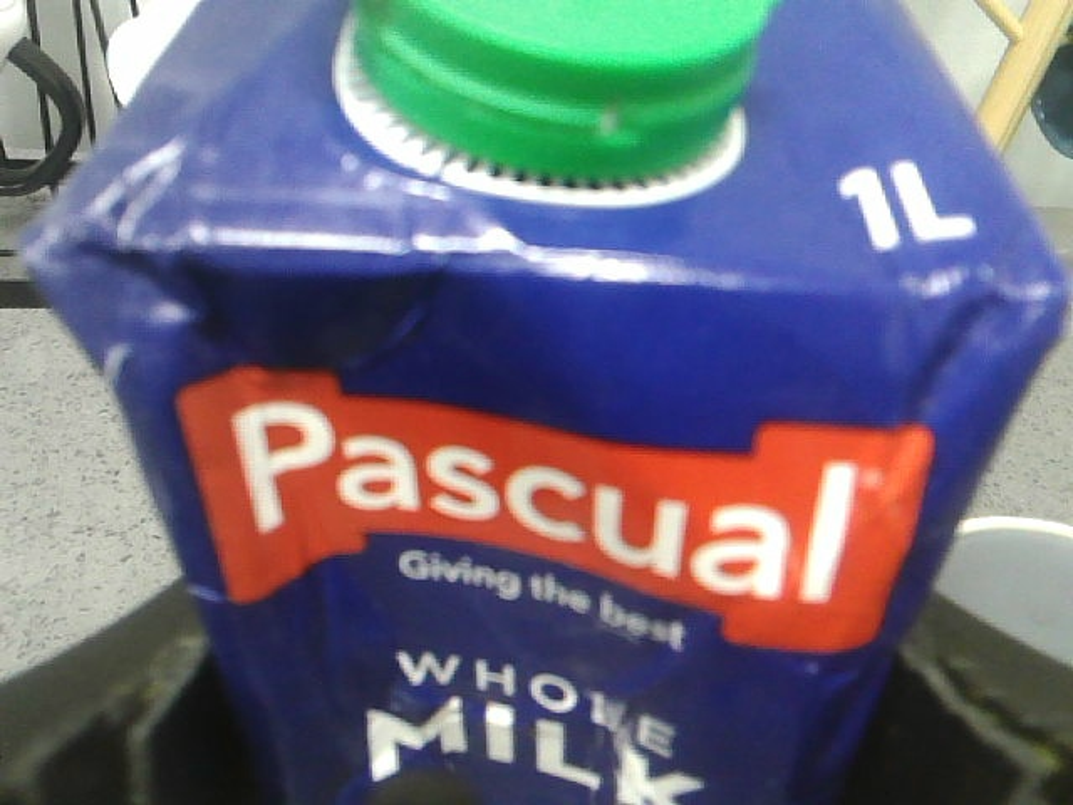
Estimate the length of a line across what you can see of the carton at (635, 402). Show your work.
Actual size: about 5.9 cm
Opposite edges: (119, 402), (1016, 402)
Size in the image = 1016 - 119 = 897 px
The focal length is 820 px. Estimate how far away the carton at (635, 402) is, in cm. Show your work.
Depth = focal length * actual size / size in the image = 820 * 5.9 / 897 = 5.4 cm
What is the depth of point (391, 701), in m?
0.072
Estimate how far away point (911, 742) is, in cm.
7.4
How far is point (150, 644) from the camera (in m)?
0.074
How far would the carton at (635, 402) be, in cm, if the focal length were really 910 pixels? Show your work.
Depth = focal length * actual size / size in the image = 910 * 5.9 / 897 = 6.0 cm
